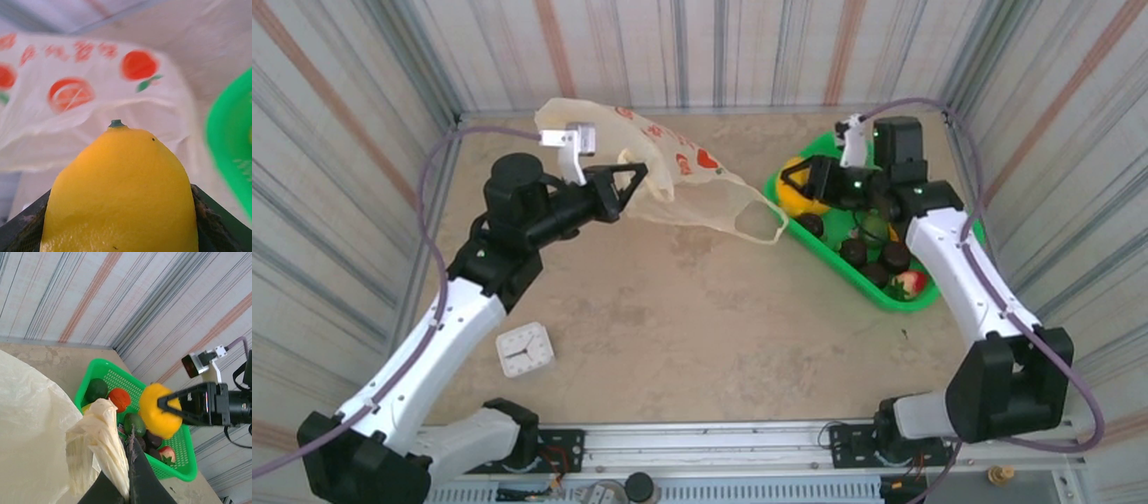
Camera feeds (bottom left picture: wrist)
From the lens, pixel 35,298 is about 54 centimeters away.
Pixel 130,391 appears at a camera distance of 66 centimeters.
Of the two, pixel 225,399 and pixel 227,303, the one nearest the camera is pixel 225,399.
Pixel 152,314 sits 85 centimeters from the camera.
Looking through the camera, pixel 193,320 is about 76 centimeters away.
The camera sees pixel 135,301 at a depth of 79 centimeters.
